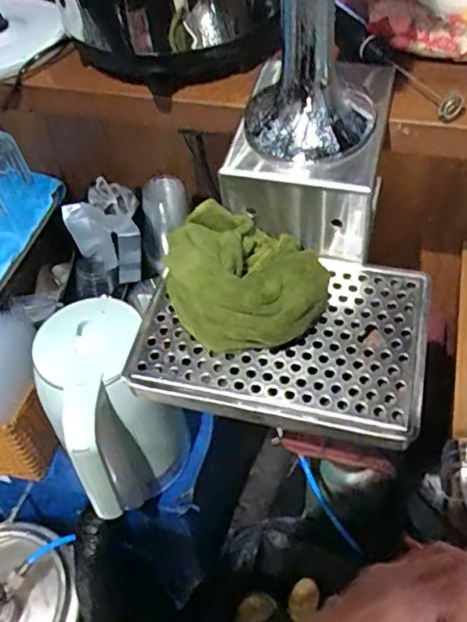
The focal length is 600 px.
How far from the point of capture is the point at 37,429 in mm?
785

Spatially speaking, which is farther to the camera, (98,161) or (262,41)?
(98,161)

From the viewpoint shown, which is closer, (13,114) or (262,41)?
(262,41)

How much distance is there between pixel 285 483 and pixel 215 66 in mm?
720

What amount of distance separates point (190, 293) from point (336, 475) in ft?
1.900

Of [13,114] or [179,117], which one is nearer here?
[179,117]

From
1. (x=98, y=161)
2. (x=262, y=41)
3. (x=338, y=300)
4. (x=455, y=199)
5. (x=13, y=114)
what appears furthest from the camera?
(x=98, y=161)

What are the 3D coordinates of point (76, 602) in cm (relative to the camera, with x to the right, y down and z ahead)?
(-21.3, 39.6, 83.6)

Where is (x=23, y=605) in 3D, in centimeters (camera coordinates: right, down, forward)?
(-29.9, 42.0, 87.9)

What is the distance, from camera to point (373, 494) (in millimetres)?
940

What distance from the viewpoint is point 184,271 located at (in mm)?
480

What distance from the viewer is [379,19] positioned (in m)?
0.544

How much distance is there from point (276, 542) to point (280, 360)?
0.589 metres

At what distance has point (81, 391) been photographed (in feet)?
2.120

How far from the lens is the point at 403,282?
1.693 ft

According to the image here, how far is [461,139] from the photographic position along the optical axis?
20.57 inches

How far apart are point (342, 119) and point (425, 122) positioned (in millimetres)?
96

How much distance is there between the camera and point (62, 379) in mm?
652

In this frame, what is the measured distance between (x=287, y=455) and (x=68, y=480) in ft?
1.209

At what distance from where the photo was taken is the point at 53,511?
91.3cm

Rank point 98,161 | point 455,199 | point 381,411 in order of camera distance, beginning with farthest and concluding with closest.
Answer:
point 98,161
point 455,199
point 381,411

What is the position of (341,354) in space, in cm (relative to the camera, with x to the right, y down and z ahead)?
(8.7, 3.5, 48.5)

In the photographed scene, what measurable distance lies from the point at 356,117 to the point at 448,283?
51.3cm
